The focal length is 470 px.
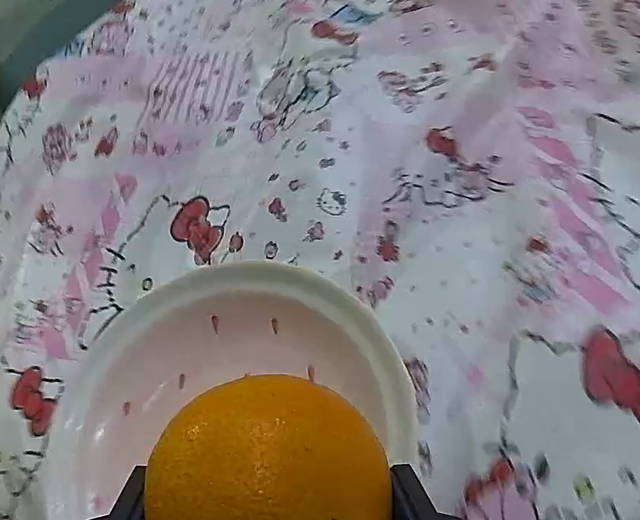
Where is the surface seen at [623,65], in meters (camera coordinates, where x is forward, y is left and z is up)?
(0.269, -0.216, 0.151)

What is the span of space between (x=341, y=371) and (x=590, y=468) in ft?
0.396

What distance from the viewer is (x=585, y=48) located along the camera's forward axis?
29.8 centimetres

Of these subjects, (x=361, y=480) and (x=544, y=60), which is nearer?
(x=361, y=480)

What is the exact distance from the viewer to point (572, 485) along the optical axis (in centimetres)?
14.8

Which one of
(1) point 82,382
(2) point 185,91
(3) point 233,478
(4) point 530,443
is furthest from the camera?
(2) point 185,91

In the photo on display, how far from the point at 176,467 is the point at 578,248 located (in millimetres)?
204

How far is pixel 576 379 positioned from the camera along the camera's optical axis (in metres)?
0.170

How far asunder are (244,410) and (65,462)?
0.190 metres

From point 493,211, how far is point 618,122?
0.378 ft

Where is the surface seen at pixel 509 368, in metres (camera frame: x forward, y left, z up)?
(0.188, -0.082, -0.043)

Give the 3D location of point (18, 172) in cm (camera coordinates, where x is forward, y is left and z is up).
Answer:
(38.5, 28.1, 9.7)

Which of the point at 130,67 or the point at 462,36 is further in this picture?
the point at 130,67

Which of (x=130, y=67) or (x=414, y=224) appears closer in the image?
(x=414, y=224)

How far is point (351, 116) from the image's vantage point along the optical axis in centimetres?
31.5

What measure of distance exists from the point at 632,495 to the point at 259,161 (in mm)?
293

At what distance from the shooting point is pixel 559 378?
17.3cm

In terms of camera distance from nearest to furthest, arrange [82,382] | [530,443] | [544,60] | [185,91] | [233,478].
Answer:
[233,478]
[530,443]
[82,382]
[544,60]
[185,91]

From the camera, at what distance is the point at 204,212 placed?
1.046 ft

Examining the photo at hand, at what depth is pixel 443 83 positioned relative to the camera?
331 millimetres

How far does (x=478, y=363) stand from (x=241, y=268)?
0.428 ft

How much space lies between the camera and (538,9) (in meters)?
0.328

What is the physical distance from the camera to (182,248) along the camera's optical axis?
0.305 metres
